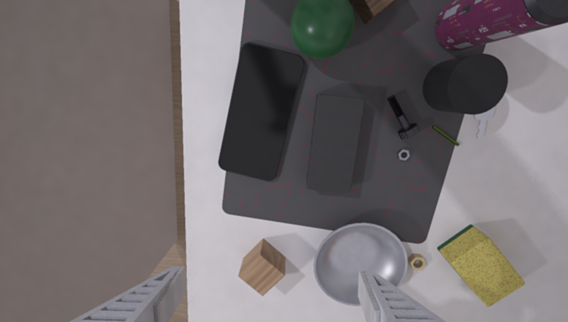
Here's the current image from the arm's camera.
> Could you work out how far sideways the hand must move to line up with pixel (x=228, y=151)? Answer in a sentence.
The side offset from the fingertips to pixel (x=228, y=151) works out to 0.075 metres left.
> wrist view, how much up or down to line the jaws with the nut at (x=406, y=155)? Answer in a sentence.
Measured in the wrist cam image, the nut at (x=406, y=155)'s vertical distance from the end effector's aim line is 0.013 metres up.
> Give me the depth of the can at (x=495, y=20). Answer in a sentence.
In this image, the depth of the can at (x=495, y=20) is roughly 0.234 metres.
> What side-to-side motion aligns the claw with the bowl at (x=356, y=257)? Answer in a sentence.
The off-center distance of the bowl from the gripper centerline is 0.095 metres right.
> For the hand to aim right at the bolt, up or down according to its camera? Answer in a sentence.
In the camera picture, the vertical way to aim at the bolt is up.
> What distance along the pointing axis separates the jaws from the ball? Answer in a sentence.
To be level with the ball, the gripper must still advance 0.181 metres.
